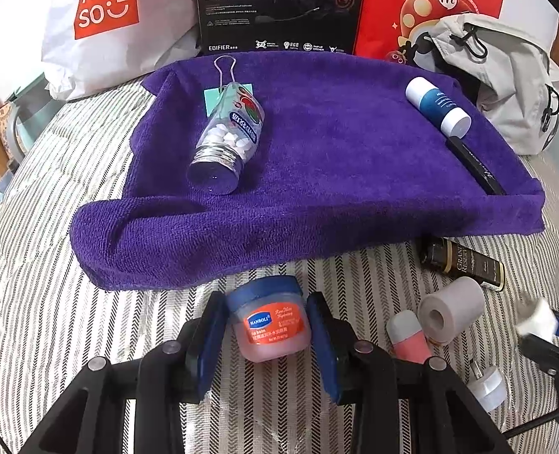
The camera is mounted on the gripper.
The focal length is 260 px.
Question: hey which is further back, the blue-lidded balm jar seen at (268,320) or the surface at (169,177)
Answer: surface at (169,177)

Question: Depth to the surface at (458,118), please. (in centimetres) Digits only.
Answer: 18.4

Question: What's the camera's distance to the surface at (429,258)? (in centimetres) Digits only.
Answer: 13.3

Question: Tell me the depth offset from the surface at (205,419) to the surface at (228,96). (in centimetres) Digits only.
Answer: 6.2

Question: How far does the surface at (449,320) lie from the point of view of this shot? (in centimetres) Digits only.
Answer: 9.7

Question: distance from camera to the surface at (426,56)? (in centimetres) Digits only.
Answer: 25.6

